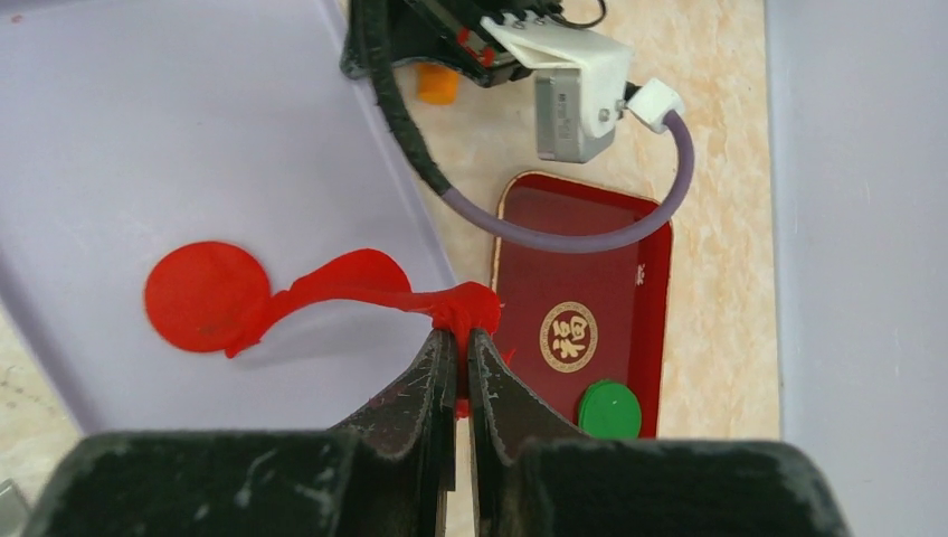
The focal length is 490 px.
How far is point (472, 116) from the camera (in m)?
0.352
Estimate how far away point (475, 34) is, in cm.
21.9
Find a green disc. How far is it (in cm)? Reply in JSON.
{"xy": [610, 411], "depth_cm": 39.4}
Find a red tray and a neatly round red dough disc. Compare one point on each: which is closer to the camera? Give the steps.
Red tray: pixel (584, 301), depth ≈ 39.3 cm
Neatly round red dough disc: pixel (208, 282), depth ≈ 27.3 cm
Depths: 27.3 < 39.3
Closer: neatly round red dough disc
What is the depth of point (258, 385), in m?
0.288
